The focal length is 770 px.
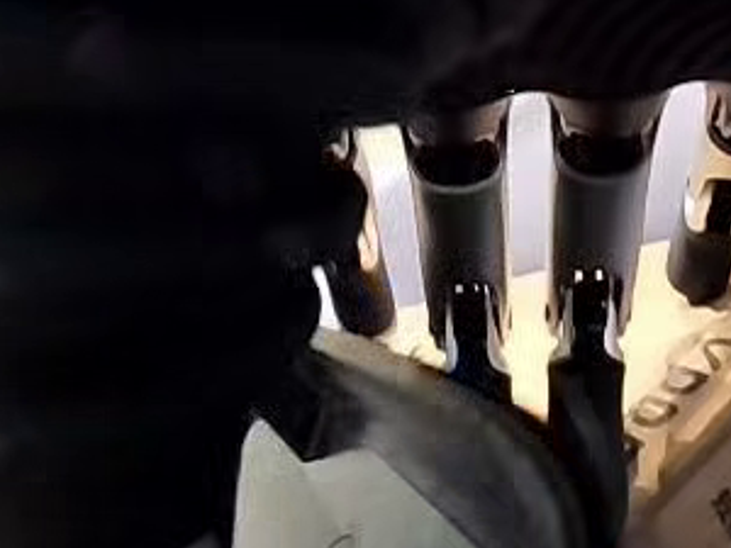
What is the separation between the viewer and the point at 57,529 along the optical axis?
0.069m

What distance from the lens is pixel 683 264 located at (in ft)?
0.559

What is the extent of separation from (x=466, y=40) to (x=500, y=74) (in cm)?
2.1

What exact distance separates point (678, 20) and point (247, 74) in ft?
0.160

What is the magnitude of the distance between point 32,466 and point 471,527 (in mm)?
97

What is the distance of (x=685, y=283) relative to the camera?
175 millimetres

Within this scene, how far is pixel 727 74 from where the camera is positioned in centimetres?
9.0

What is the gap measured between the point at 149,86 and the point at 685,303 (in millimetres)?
157

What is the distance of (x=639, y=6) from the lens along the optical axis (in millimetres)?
78

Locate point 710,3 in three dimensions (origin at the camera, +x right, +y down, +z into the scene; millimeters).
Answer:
(34, -27, 78)

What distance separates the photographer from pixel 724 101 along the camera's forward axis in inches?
4.30

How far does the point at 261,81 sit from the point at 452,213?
0.303 feet

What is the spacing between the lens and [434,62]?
0.068 m

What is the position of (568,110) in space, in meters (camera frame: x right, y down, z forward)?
(0.031, -0.024, 0.118)

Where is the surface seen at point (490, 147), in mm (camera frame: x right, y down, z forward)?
(22, -21, 134)

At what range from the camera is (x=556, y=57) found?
85 mm

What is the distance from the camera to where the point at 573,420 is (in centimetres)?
13.9
